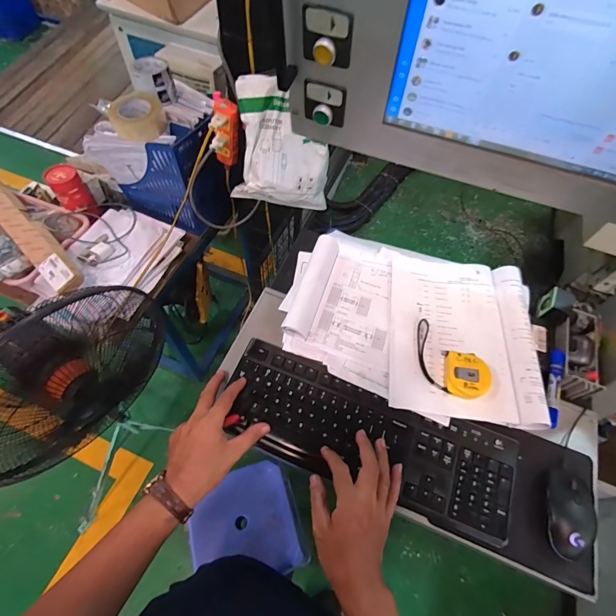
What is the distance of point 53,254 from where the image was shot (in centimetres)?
92.4

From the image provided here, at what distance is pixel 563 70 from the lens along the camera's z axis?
36.5 cm

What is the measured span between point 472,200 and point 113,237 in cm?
247.2

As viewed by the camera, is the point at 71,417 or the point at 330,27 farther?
the point at 71,417

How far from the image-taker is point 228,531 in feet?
3.02

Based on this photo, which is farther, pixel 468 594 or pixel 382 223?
pixel 382 223

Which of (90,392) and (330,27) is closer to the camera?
(330,27)

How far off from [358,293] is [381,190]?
201.2cm

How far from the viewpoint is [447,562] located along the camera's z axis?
134.3 centimetres

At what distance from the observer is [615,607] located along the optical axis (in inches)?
41.73

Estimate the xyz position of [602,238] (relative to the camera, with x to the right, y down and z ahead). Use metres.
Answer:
(1.271, -0.299, 1.493)

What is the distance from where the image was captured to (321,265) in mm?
631

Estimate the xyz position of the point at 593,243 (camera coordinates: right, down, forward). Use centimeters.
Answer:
(125.7, -28.3, 152.1)

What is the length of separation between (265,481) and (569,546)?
707 millimetres

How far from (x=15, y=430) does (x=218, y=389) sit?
32.8cm

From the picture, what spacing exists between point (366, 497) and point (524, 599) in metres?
1.36

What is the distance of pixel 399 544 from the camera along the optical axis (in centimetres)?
137.4

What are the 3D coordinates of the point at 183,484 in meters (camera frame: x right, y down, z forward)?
(-0.157, 0.221, 0.434)

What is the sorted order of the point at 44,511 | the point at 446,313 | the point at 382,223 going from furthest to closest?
the point at 382,223
the point at 44,511
the point at 446,313

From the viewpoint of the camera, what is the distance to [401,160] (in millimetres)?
561

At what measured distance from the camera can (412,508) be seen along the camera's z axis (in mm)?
480

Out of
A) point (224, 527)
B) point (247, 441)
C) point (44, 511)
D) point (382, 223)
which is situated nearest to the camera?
point (247, 441)

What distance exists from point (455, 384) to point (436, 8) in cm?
47.4
